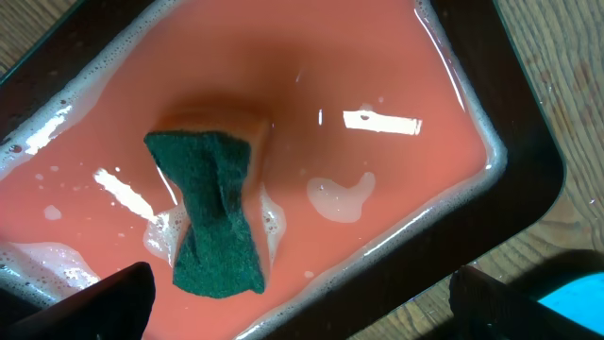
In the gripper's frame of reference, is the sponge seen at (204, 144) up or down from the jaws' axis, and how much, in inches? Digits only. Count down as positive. -1.0
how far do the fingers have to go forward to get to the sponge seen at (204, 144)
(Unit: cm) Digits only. 5.0
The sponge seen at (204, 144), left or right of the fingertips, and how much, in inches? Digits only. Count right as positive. -1.6
